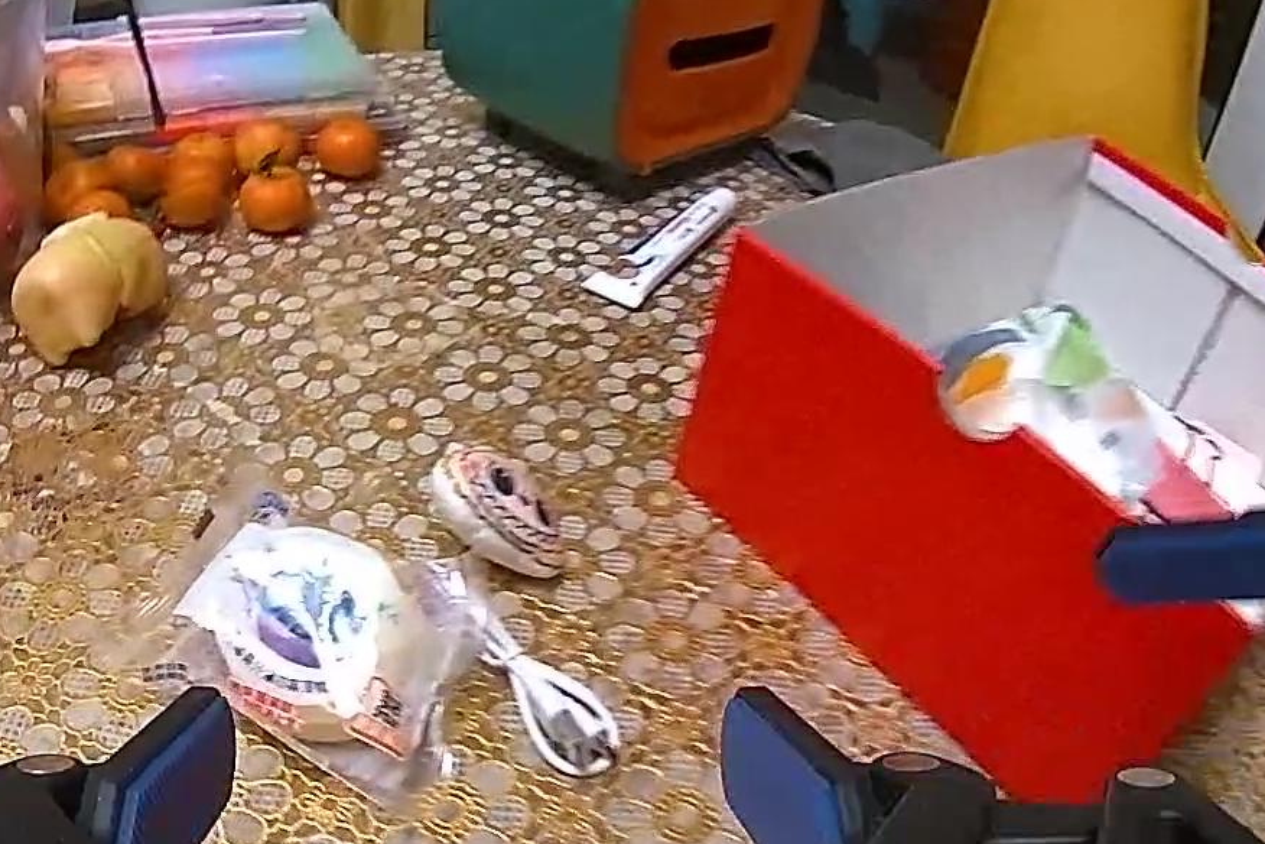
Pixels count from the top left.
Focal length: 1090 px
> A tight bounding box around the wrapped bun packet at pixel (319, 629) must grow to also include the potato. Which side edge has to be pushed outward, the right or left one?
Left.
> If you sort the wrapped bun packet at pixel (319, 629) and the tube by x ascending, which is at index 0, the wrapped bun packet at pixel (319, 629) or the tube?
The wrapped bun packet.
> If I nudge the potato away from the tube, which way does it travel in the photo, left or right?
Left.
